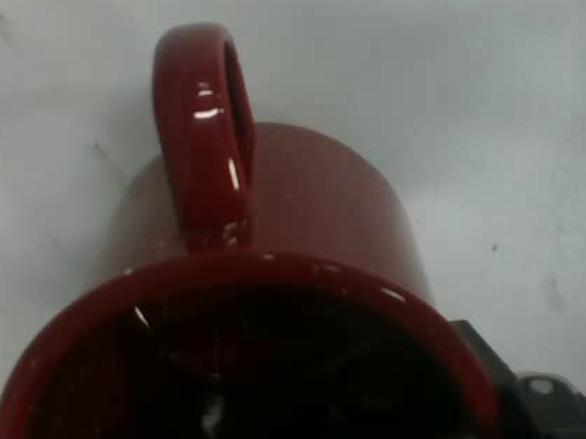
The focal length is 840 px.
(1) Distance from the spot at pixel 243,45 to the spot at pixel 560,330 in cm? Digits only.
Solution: 11.6
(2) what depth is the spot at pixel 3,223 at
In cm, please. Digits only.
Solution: 23.9
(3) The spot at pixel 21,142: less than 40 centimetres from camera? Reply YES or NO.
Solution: YES.
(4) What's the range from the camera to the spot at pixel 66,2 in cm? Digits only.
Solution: 21.4
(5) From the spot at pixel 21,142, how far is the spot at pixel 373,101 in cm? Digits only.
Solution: 9.5
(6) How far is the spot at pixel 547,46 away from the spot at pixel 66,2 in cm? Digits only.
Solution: 12.0
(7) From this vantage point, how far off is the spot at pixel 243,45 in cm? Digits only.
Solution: 21.2
